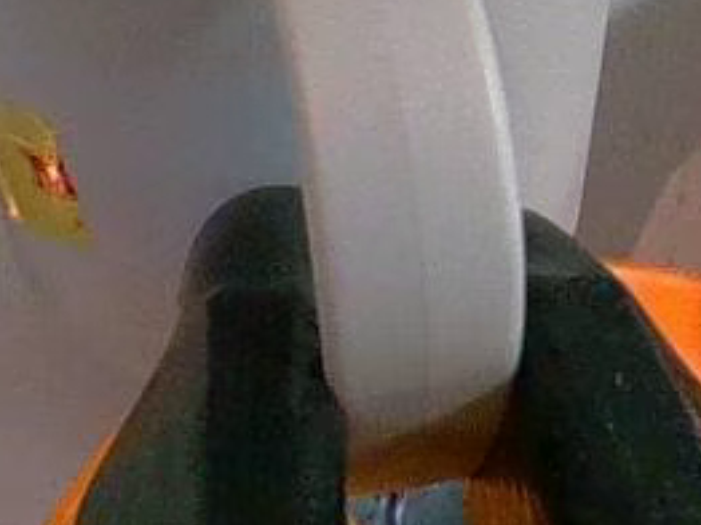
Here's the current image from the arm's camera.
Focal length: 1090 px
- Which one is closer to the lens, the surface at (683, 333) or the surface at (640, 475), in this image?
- The surface at (640, 475).
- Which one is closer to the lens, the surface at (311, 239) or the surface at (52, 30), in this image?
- The surface at (311, 239).
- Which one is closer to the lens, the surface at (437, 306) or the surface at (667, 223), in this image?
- The surface at (437, 306).
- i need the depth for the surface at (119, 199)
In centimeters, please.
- ~11.6 cm.
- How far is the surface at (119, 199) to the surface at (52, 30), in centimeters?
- ~2.1 cm.
